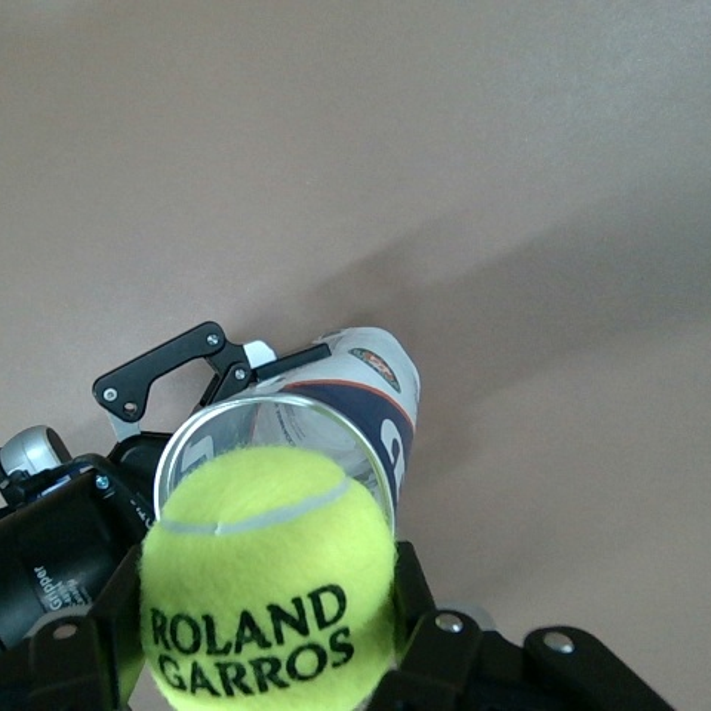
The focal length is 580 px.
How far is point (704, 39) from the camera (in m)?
0.289
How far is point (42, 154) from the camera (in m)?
0.395
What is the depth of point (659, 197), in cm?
31.0
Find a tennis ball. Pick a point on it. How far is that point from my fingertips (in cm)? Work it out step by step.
Where the fingertips would meet: at (272, 566), depth ≈ 16.4 cm
Tennis ball: at (268, 551), depth ≈ 11.9 cm
Ahead = object depth - fingertip depth = 11.9 - 16.4 = -4.5 cm
Right of the fingertips ≈ 0.2 cm
Down from the fingertips ≈ -1.9 cm
Total distance = sqrt(ahead^2 + right^2 + down^2) = sqrt((-4.5)^2 + 0.2^2 + (-1.9)^2) = 4.9 cm
